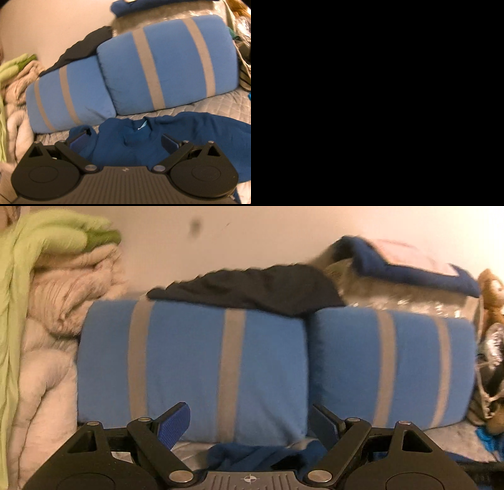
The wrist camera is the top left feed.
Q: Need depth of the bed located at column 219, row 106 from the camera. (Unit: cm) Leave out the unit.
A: 31
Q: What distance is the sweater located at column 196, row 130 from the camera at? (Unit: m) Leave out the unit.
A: 0.29
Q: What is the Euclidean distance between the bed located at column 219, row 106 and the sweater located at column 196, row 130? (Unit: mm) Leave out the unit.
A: 142
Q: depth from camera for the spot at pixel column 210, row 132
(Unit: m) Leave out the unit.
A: 0.26
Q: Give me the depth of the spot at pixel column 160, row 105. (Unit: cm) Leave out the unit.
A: 42
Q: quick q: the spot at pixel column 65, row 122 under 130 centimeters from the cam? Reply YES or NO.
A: YES
